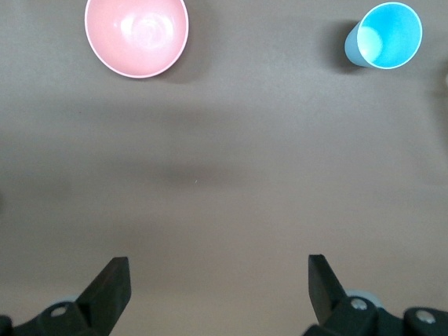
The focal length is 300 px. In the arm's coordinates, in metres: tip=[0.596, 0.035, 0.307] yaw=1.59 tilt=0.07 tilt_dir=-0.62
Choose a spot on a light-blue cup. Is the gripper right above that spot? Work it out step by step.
Light-blue cup: at (384, 41)
Going straight down, the gripper lands at: (239, 153)
Offset right in the picture ≈ 0.205 m
Offset up in the picture ≈ 0.161 m
Picture right, in the arm's axes = (cos(yaw), sin(yaw)) = (cos(1.59), sin(1.59)) = (-0.019, 1.000)
Picture up, in the arm's axes = (-sin(yaw), cos(yaw)) = (-1.000, -0.019)
Move = offset right * picture right + offset up * picture up = 0.205 * (-0.019, 1.000) + 0.161 * (-1.000, -0.019) = (-0.165, 0.202) m
Target = tip + move = (0.596, 0.035) + (-0.165, 0.202) = (0.431, 0.237) m
Length of the move = sqrt((-0.165)^2 + 0.202^2) = 0.261 m
Lined up (within 0.02 m)? 0.261 >= 0.02, so no
